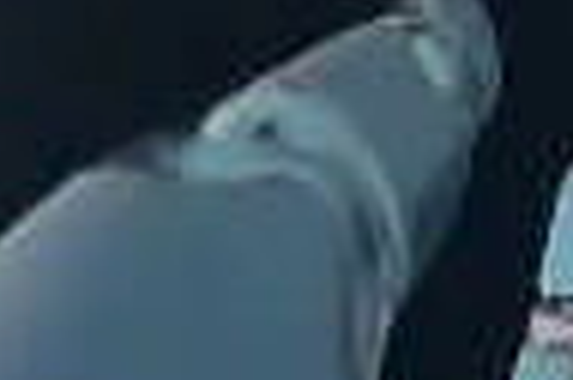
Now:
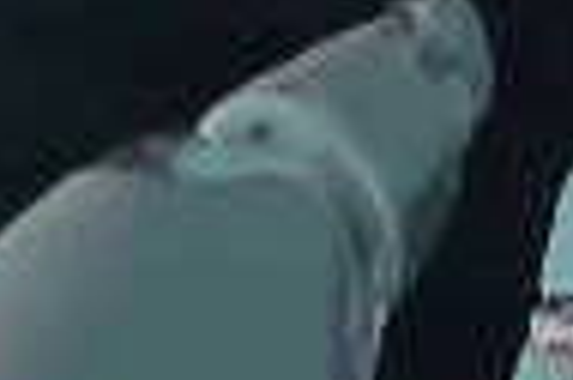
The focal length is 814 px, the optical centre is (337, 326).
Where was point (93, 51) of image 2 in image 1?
[126, 58]
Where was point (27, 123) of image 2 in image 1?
[62, 133]
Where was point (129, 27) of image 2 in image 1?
[161, 32]
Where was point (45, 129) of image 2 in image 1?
[81, 139]
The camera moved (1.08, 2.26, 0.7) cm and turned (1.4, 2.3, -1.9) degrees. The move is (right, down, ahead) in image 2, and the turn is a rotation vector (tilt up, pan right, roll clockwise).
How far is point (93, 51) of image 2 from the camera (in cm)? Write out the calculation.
In image 1: (126, 58)
Lens distortion: too large to triangulate
Depth ~ 104.4 cm
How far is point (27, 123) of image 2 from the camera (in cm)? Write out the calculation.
In image 1: (62, 133)
Lens distortion: too large to triangulate
Depth ~ 105.0 cm
